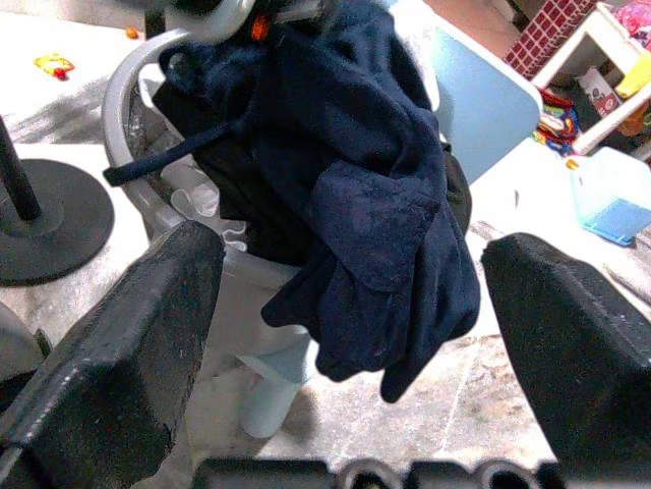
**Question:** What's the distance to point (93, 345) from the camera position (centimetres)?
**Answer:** 5.9 centimetres

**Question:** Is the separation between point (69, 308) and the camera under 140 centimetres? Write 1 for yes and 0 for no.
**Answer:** 1

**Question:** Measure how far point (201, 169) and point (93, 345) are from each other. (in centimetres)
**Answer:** 24.4 centimetres

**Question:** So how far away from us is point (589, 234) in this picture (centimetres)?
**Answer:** 144.3 centimetres

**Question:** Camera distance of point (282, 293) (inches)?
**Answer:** 10.4 inches

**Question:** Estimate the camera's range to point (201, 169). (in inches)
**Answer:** 11.3 inches

